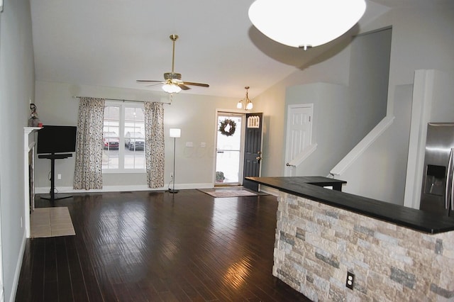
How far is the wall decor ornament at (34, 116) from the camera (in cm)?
499.6
